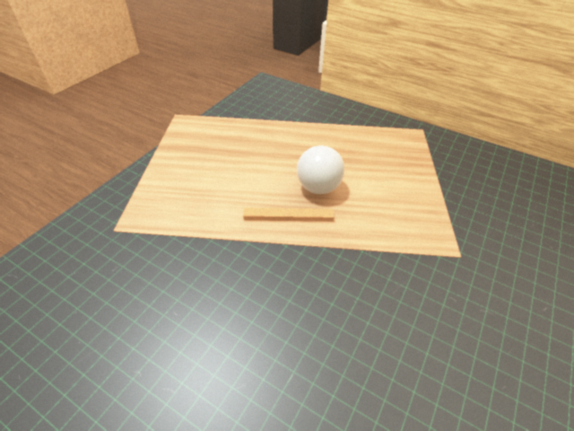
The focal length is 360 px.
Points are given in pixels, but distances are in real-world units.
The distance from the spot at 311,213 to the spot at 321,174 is 1.8 inches.
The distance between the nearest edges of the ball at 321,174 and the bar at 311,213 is 0.8 inches.
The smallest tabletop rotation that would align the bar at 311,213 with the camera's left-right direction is 0°.
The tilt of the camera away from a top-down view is 43°.
